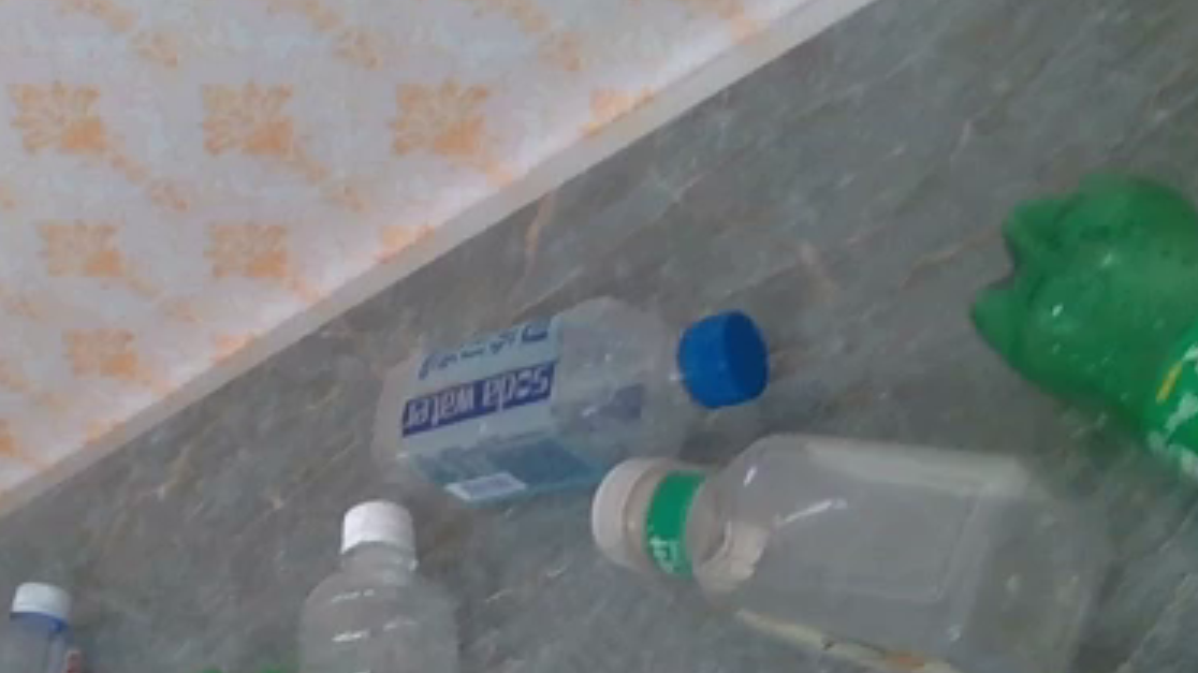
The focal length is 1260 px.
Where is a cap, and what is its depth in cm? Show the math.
Pixel: (726, 359)
Edges: (712, 318), (734, 405)
Apparent span = √((734 - 712)² + (405 - 318)²) = 90 px
True span ≈ 3.1 cm
Distance = focal length × true span / apparent span = 1260 × 3.1 / 90 = 43.4 cm
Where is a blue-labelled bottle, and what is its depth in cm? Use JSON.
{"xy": [532, 407], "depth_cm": 46.2}
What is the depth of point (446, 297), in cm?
62.2
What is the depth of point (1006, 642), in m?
0.328
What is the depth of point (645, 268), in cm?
53.1
